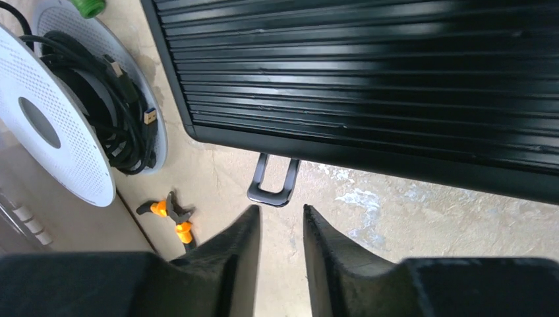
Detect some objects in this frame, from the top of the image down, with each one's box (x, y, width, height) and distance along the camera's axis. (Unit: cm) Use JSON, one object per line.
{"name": "black ribbed plastic box", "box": [142, 0, 417, 203], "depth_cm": 8.1}
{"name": "black USB cable", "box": [0, 1, 158, 174], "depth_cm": 28.4}
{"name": "orange and black pliers", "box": [136, 191, 61, 61], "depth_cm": 35.4}

